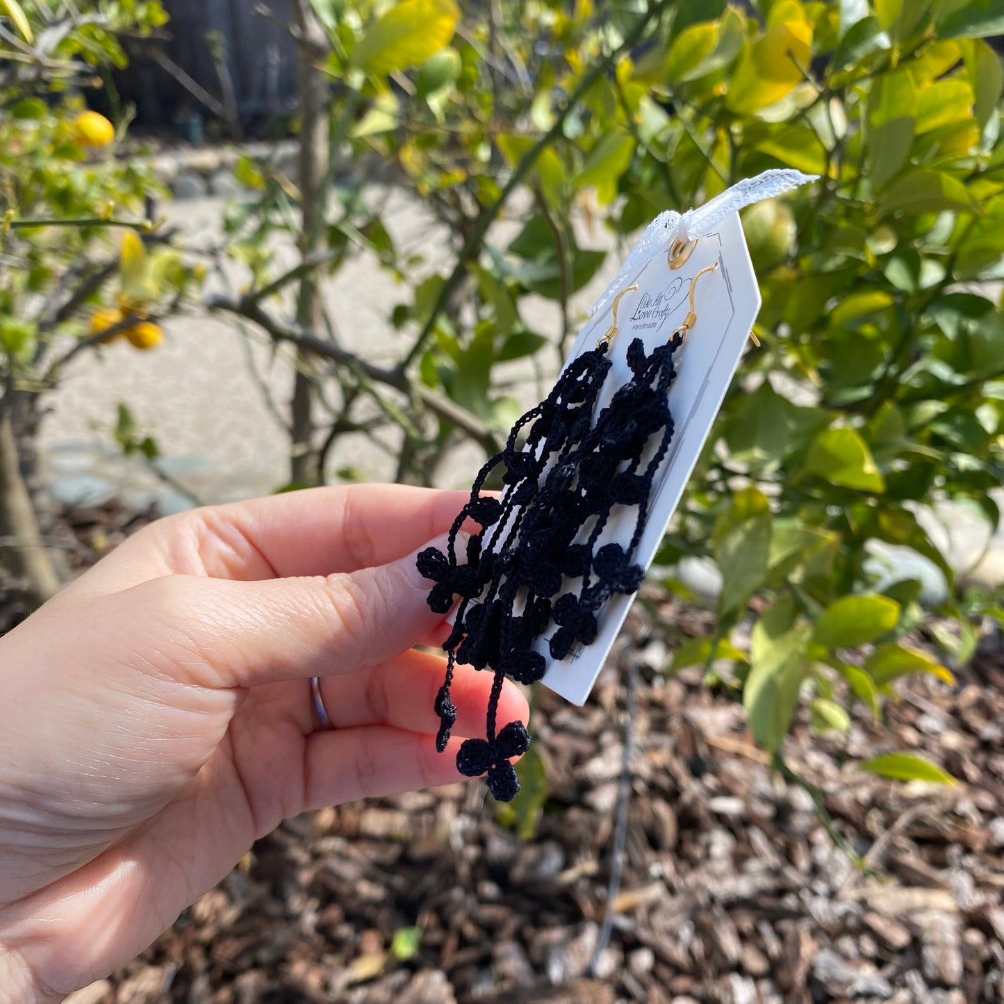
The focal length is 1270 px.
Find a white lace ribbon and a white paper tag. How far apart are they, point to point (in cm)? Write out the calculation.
White lace ribbon: at (700, 222), depth ≈ 23.7 cm
White paper tag: at (688, 401), depth ≈ 23.6 cm
Gap in the image plane ≈ 3.3 cm
Depth gap = 23.7 − 23.6 = 0.1 cm
Straight-line distance = √(gap in the image plane² + depth gap²) = √(3.3² + 0.1²) = 3.3 cm
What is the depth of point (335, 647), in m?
0.270
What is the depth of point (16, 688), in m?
0.263
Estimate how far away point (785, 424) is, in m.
0.301
